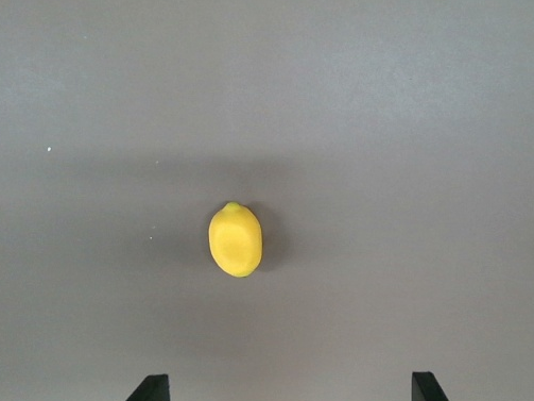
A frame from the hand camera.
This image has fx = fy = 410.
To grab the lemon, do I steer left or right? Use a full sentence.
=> Measured against the claw, the lemon lies left.
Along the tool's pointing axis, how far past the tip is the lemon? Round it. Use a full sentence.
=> Along the gripper's pointing direction, the lemon lies ahead of the fingertips by 32 cm.
